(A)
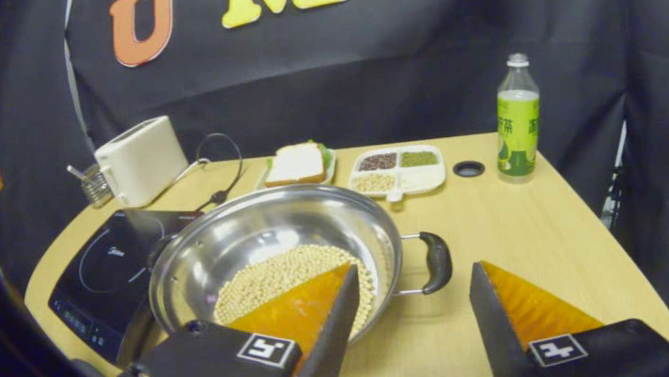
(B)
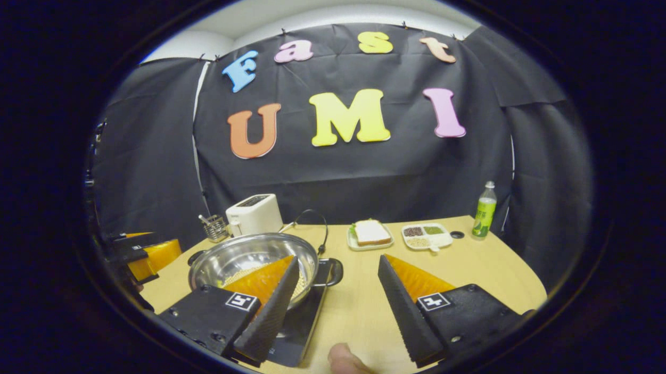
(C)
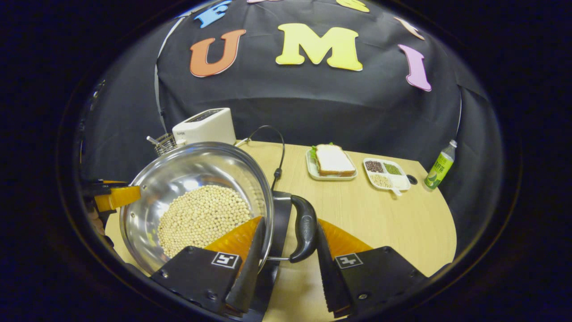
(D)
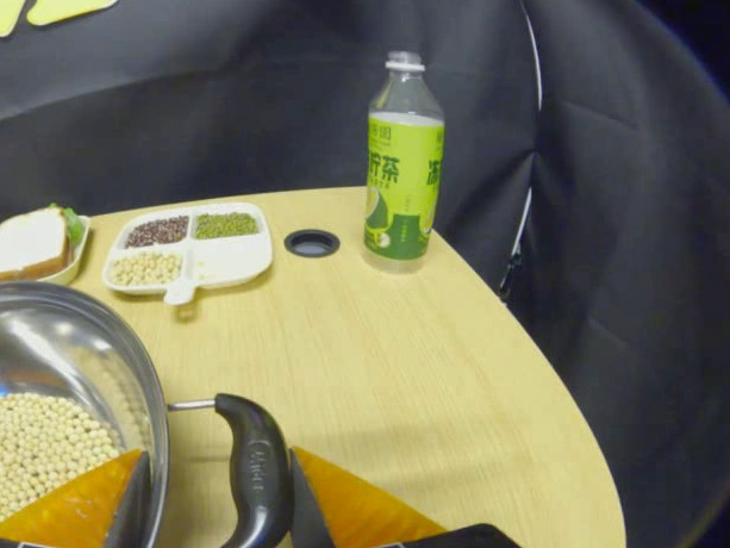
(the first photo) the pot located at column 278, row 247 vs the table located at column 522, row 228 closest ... the table
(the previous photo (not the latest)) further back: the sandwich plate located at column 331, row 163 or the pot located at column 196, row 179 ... the sandwich plate
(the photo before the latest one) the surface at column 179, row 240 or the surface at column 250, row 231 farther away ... the surface at column 179, row 240
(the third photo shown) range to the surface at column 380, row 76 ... 0.41 m
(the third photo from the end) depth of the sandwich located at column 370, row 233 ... 0.53 m
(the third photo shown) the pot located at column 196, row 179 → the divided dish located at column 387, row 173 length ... 0.52 m
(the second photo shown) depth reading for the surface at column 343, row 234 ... 0.61 m
